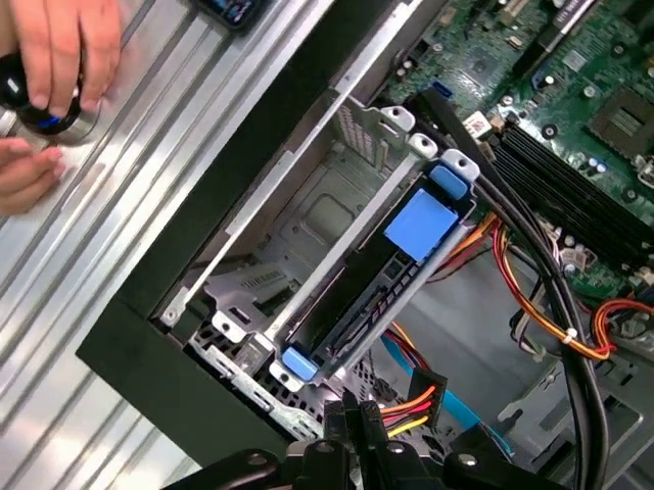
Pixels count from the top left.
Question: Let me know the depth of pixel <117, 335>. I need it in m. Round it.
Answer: 0.18 m

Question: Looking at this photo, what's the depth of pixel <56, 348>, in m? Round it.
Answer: 0.38 m

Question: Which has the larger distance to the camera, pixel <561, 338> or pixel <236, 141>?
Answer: pixel <561, 338>

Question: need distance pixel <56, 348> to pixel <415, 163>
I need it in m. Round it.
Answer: 0.38 m

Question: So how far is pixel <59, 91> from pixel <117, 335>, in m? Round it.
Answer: 0.24 m

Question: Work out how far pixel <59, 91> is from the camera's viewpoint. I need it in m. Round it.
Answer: 0.32 m

